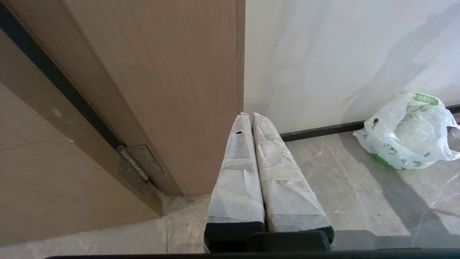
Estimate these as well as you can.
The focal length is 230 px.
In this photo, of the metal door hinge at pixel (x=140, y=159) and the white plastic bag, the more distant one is the white plastic bag.
